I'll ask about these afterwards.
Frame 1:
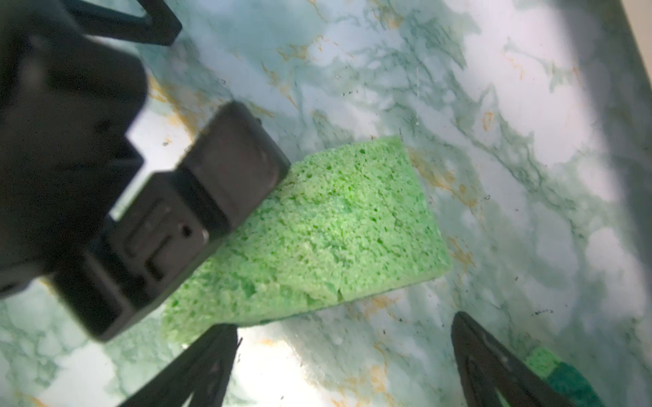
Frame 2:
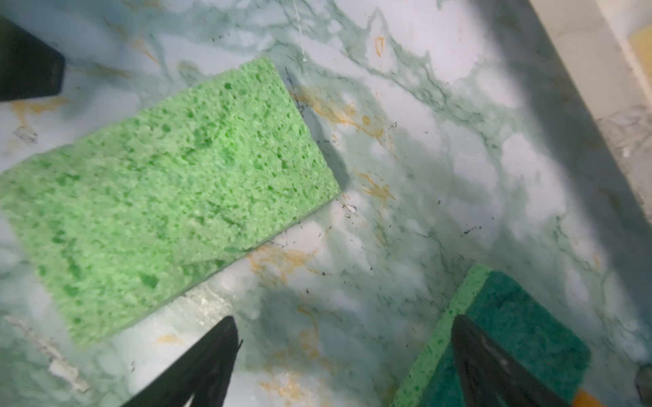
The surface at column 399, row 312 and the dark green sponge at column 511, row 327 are 2 in apart.
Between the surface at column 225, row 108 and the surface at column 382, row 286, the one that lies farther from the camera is the surface at column 382, row 286.
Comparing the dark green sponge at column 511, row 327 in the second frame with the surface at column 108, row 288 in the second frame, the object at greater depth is the dark green sponge at column 511, row 327 in the second frame.
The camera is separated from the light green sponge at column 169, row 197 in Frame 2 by 4 in.
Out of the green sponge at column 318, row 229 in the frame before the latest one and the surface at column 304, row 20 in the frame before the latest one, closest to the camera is the green sponge at column 318, row 229 in the frame before the latest one.
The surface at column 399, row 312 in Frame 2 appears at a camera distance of 5 in.
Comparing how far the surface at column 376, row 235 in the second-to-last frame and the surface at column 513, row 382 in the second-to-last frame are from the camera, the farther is the surface at column 376, row 235 in the second-to-last frame.
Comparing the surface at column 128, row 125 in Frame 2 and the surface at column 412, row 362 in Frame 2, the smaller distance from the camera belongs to the surface at column 128, row 125 in Frame 2.
